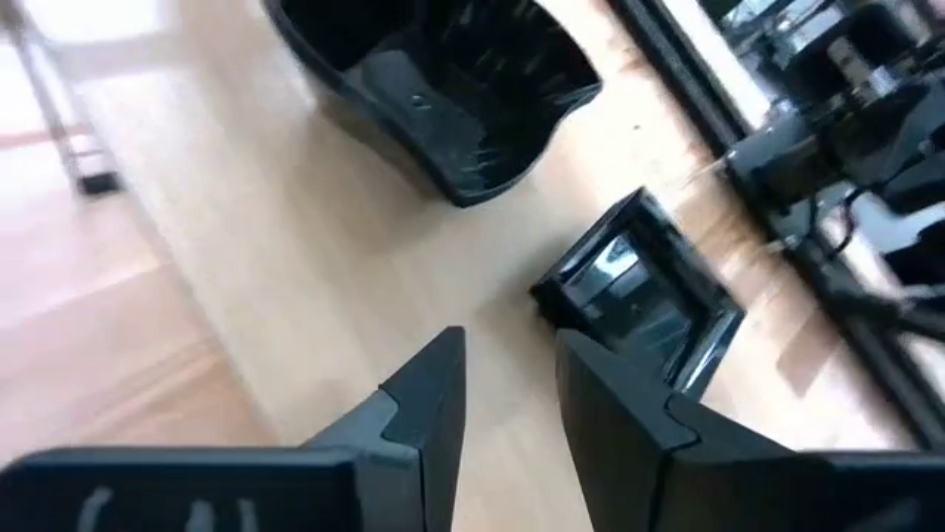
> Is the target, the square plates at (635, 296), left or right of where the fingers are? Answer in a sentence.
The answer is right.
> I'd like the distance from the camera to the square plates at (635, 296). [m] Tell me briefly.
0.177 m.
